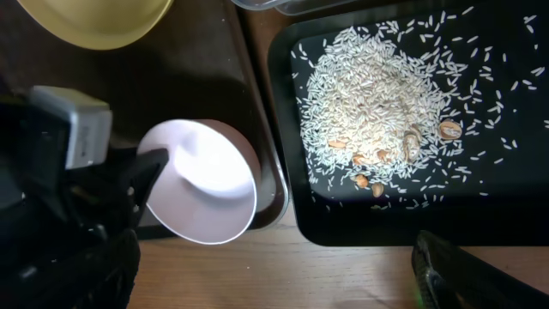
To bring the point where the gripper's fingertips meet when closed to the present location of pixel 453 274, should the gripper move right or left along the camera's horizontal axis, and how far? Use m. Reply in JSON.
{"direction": "right", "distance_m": 0.049}

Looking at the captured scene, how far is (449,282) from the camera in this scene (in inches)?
3.00

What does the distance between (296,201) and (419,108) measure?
5.02 inches

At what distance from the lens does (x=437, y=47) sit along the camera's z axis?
0.677ft

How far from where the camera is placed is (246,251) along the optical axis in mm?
329

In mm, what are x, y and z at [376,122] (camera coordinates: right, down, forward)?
(84, -25, 224)

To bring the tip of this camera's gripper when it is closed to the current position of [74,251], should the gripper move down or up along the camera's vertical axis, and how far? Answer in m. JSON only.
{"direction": "down", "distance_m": 0.029}

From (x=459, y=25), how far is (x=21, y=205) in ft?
1.034

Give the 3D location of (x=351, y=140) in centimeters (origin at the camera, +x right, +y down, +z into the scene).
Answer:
(6.9, -1.1, 24.2)

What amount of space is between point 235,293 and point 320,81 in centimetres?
28.6

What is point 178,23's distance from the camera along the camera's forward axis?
0.243m

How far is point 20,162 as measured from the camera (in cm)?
16.1

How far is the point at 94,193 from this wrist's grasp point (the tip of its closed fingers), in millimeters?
148

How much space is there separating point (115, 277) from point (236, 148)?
0.141 metres

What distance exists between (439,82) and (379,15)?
7.0cm

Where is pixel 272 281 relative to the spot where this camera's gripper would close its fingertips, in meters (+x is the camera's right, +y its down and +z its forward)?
(0.001, 0.120, 0.242)

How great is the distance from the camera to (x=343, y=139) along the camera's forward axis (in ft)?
0.802

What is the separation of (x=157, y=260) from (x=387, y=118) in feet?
1.094

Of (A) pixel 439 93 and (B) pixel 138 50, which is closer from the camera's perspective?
(A) pixel 439 93

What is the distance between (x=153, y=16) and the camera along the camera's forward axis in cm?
23.7

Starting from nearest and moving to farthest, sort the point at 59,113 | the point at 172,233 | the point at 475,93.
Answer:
1. the point at 59,113
2. the point at 475,93
3. the point at 172,233

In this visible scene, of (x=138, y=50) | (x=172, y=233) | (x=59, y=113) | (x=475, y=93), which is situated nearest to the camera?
(x=59, y=113)

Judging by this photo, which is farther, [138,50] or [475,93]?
[138,50]

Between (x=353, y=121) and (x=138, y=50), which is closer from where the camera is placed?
(x=353, y=121)

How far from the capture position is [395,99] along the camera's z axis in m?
0.218

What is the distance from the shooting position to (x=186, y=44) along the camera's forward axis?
0.814 ft

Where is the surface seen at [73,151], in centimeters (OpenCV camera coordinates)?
(-11.7, -0.1, 16.3)
